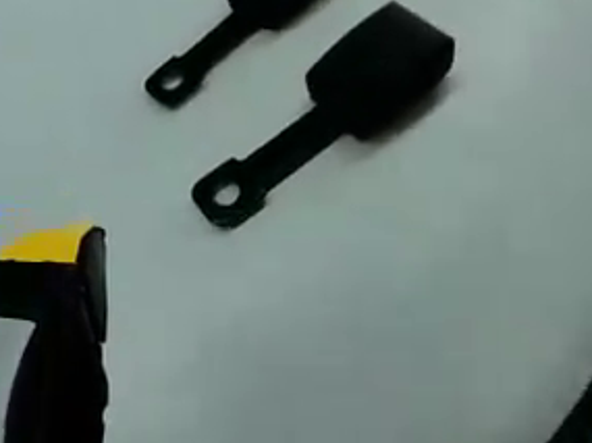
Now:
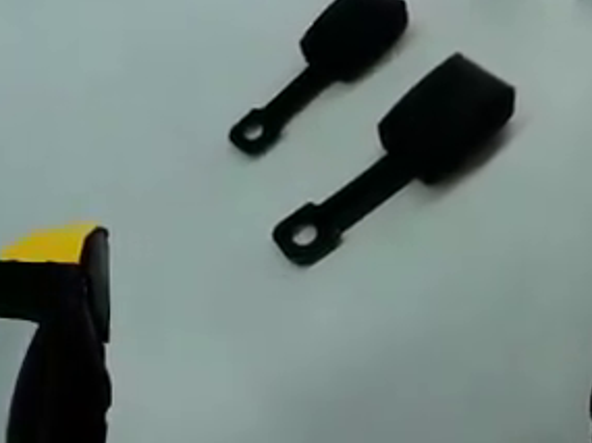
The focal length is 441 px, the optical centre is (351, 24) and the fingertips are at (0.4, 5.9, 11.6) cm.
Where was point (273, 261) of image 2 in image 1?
[192, 222]
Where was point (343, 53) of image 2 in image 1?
out of view
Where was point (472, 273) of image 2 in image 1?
[410, 238]
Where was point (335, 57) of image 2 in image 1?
[261, 3]
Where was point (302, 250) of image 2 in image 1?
[224, 211]
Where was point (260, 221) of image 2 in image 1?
[178, 179]
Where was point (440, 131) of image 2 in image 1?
[372, 84]
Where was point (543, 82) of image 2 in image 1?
[482, 39]
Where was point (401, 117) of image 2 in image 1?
[331, 67]
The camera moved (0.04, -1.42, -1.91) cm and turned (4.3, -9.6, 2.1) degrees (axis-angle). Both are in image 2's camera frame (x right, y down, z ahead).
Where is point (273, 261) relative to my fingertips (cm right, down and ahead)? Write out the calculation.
Match in image 1: (192, 222)
Lens distortion: too large to triangulate
Estimated depth ≈ 21.2 cm
Right of the camera ≈ -4.2 cm
Down from the camera ≈ 12.8 cm
Offset = (right, down, depth) − fingertips = (-4.2, 12.8, 21.2) − (0.4, 5.9, 11.6) = (-4.6, 6.9, 9.6) cm
Is that point where the fingertips would close? no
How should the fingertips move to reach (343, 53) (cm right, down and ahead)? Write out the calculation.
Match in image 1: out of view, so can't triangulate
Estimated depth ≈ 30.5 cm
Right of the camera = (x − centre x) × depth / focal length = (343 − 351) × 30.5 / 441 = -0.6 cm
Down from the camera = (y − centre y) × depth / focal length = (53 − 24) × 30.5 / 441 = 2.0 cm
Offset = (right, down, depth) − fingertips = (-0.6, 2.0, 30.5) − (0.4, 5.9, 11.6) = (-1.0, -3.9, 18.9) cm
Is that point where the fingertips would close? no
